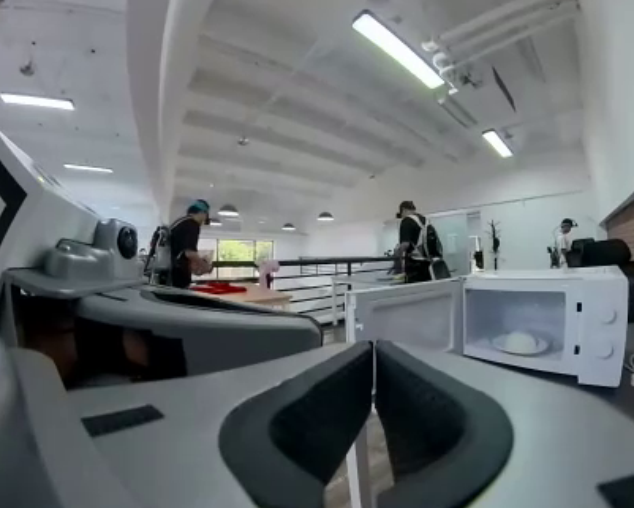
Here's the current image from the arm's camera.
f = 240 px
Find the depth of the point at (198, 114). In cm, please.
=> approx. 400cm
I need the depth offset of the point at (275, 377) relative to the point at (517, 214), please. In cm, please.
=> approx. -357cm
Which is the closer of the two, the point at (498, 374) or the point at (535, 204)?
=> the point at (498, 374)
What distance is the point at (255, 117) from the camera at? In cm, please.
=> approx. 396cm
